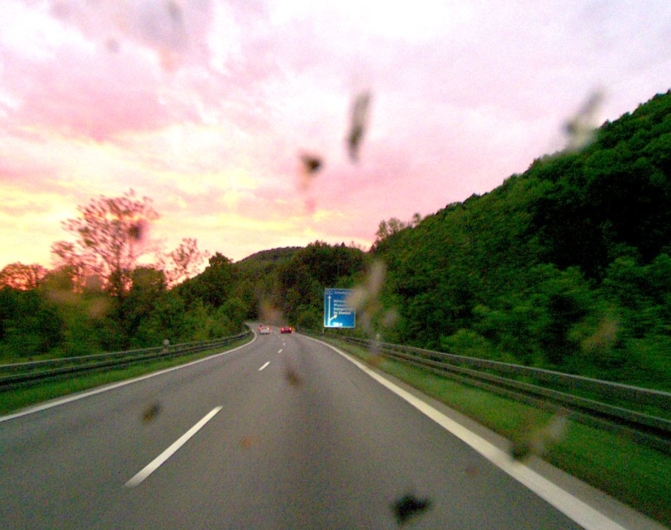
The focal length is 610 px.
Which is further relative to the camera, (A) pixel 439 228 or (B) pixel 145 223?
(B) pixel 145 223

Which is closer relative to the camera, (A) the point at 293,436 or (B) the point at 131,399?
(A) the point at 293,436

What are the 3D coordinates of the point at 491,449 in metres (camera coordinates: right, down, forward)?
(1.97, 2.31, 7.60)

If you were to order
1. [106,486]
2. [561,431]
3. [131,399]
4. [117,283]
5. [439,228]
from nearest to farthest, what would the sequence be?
[106,486]
[561,431]
[131,399]
[439,228]
[117,283]

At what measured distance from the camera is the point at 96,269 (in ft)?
159

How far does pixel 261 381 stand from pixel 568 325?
35.7 ft

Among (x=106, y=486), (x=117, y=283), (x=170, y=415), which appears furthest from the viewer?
(x=117, y=283)

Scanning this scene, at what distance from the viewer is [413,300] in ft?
163

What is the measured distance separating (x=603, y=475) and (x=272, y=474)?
3285 mm

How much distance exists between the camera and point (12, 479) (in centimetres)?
617

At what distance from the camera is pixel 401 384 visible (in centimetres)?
1669

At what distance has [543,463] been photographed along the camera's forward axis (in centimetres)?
688

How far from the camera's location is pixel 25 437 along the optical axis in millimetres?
8853

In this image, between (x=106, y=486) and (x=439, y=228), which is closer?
(x=106, y=486)

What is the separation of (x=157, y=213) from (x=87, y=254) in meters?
6.84

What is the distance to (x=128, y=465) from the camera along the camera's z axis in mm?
6824

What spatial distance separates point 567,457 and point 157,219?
4600 centimetres

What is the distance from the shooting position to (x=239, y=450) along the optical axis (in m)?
7.60

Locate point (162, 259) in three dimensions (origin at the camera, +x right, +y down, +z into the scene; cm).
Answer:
(-1397, -44, 4826)

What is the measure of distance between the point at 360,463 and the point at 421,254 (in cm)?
4438

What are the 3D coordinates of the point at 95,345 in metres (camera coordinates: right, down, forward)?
(-11.18, 3.71, 27.28)

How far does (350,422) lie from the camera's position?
388 inches

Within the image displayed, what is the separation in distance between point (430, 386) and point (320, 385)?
147 inches
